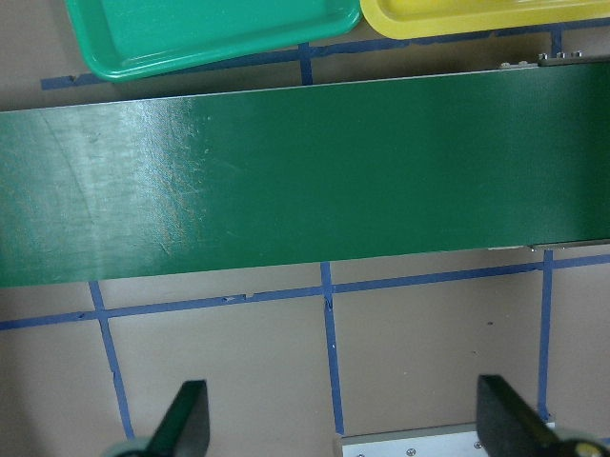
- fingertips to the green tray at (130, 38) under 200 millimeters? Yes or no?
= No.
